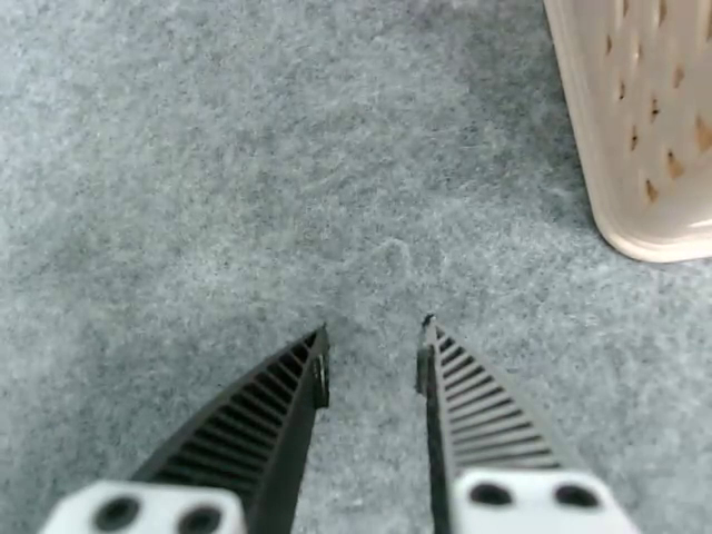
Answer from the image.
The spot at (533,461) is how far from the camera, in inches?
3.1 in
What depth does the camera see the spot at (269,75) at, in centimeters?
20.5 cm
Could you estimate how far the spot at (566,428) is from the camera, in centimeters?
15.1 cm
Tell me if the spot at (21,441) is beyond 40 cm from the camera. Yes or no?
no
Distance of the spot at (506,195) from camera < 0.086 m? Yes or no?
no
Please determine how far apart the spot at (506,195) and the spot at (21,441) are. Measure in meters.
0.196 m
